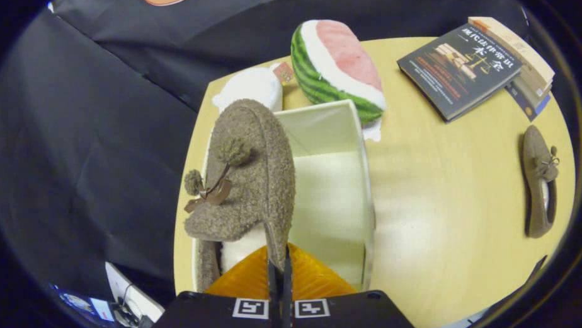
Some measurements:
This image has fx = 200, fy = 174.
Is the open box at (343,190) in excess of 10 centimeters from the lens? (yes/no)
Yes
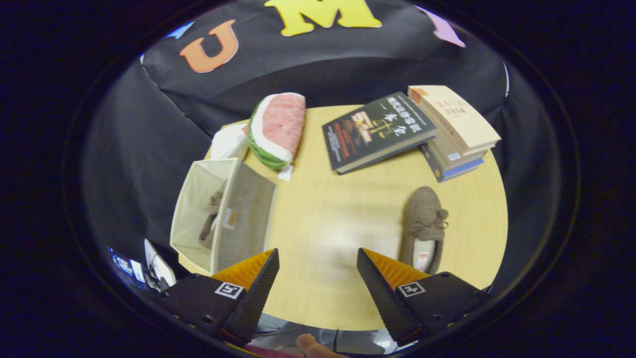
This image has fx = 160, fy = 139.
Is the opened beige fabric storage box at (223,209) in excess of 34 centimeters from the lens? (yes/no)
No
